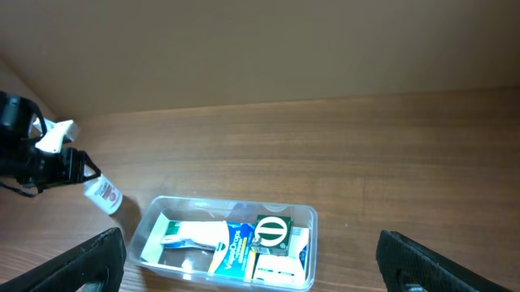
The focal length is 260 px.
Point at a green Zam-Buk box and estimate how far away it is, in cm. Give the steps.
Location: (270, 243)
Opposite edges: (269, 253), (274, 216)
Size in the image = √((274 - 269)² + (253 - 216)²) = 37 px
Real size ≈ 6.3 cm
Distance = focal length · real size / size in the image = 260 · 6.3 / 37 = 44.3 cm
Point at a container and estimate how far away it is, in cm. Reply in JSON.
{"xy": [228, 211], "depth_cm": 50.2}
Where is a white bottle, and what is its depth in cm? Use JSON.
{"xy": [101, 191], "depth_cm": 58.8}
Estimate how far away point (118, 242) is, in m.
0.090
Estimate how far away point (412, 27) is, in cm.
59.7
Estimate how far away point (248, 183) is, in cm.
62.0
